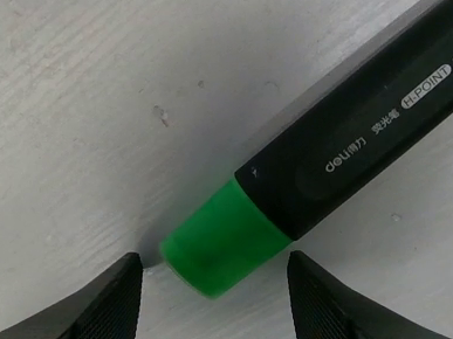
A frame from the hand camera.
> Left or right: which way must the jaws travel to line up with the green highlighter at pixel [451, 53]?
right
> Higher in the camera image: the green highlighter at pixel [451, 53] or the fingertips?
the green highlighter at pixel [451, 53]
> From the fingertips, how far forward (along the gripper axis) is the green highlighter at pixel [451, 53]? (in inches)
roughly 0.6 inches
